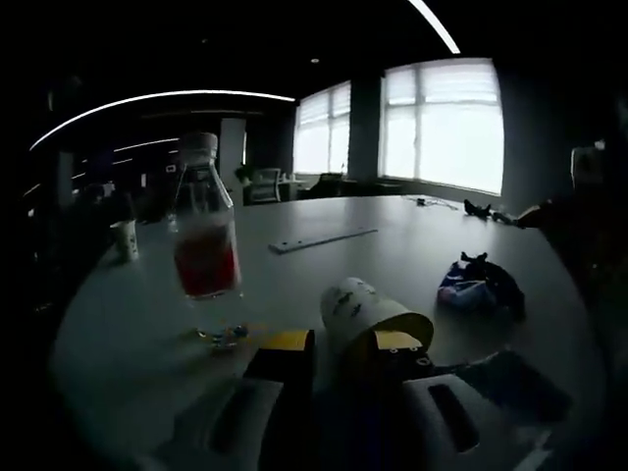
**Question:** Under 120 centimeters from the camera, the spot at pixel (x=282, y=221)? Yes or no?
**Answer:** Yes

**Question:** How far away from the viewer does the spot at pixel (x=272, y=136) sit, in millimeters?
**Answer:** Approx. 4701 millimeters

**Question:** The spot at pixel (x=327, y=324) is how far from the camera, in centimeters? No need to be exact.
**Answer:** Approx. 15 centimeters

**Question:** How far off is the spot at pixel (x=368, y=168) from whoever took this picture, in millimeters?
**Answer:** Approx. 2940 millimeters

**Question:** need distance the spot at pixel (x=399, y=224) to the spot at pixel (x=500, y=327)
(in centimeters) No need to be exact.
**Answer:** Approx. 49 centimeters

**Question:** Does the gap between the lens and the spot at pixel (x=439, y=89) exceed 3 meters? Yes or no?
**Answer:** No

